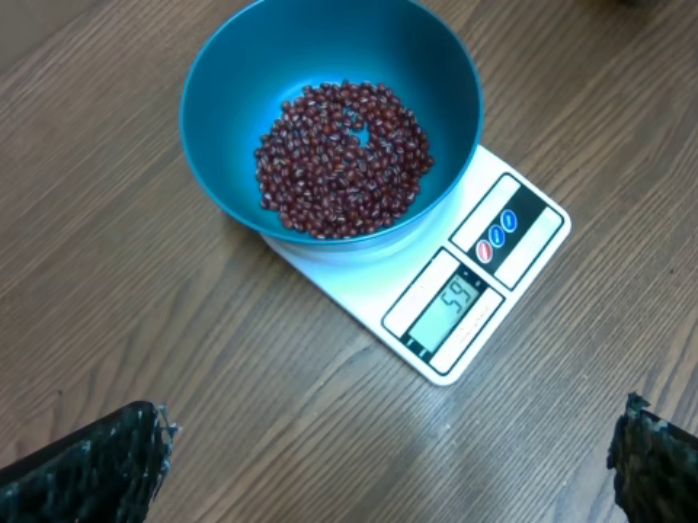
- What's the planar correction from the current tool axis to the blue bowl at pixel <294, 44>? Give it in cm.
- Left: 6.5 cm; up: 6.5 cm
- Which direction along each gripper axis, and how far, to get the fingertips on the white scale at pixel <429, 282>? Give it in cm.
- Right: 2.3 cm; down: 7.7 cm; forward: 20.4 cm
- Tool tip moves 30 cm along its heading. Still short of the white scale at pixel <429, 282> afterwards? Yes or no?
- No
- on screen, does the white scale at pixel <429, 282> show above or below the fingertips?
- Above
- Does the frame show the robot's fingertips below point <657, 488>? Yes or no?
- No
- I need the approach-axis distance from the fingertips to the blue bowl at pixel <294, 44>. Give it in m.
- About 0.267 m
